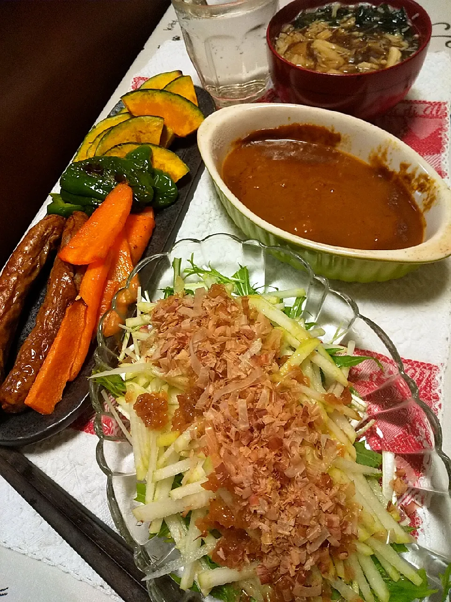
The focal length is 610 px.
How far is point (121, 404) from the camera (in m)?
0.322
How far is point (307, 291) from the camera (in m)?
0.348
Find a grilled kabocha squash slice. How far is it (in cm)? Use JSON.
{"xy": [158, 158], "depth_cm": 41.6}
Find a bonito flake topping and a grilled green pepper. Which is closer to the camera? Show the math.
Bonito flake topping: pixel (254, 440), depth ≈ 28.0 cm
Grilled green pepper: pixel (111, 173), depth ≈ 39.8 cm
Comparison: 28.0 < 39.8
Closer: bonito flake topping
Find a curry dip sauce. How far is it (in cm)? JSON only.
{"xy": [322, 189], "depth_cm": 37.7}
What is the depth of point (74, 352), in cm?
34.7
